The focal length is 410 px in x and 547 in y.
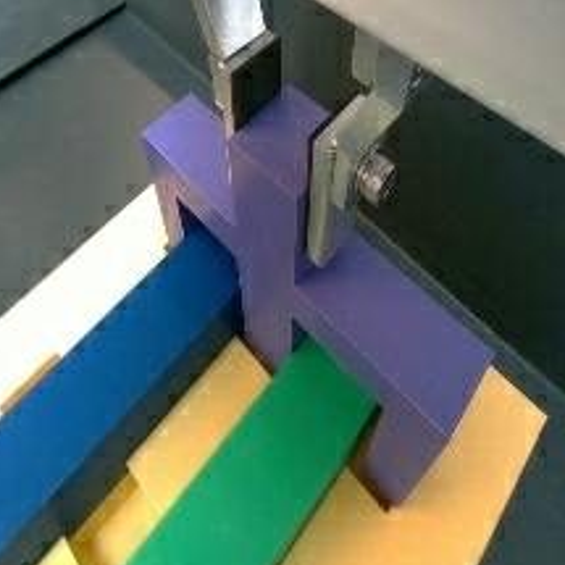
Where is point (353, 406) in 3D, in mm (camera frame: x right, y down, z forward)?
(29, 38, 169)

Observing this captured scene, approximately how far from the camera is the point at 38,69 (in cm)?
39.2

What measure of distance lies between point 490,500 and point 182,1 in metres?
0.359

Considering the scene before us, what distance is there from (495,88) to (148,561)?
149mm

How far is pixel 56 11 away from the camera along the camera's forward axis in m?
0.398

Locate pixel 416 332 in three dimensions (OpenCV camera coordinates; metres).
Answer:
(0.046, 0.013, 0.144)

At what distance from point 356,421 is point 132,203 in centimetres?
16.8

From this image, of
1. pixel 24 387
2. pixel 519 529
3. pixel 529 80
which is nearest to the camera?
pixel 529 80

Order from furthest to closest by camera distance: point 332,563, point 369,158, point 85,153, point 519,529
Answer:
point 85,153
point 519,529
point 332,563
point 369,158

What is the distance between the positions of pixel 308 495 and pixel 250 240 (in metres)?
0.076

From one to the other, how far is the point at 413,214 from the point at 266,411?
17.5cm

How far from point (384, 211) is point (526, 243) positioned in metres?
0.095

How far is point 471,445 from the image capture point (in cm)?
19.1

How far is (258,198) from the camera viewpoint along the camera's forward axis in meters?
0.140

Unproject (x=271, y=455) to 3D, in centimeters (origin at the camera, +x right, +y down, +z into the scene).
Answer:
(-0.4, 5.1, 16.0)

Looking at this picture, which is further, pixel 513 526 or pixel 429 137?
pixel 429 137

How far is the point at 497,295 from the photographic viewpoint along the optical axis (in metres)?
0.268

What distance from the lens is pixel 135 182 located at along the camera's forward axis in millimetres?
329

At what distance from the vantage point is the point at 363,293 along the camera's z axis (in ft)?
0.497

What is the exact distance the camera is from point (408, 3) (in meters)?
0.071

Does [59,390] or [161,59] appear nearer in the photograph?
[59,390]

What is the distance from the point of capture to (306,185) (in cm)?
12.6

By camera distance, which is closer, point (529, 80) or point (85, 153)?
point (529, 80)
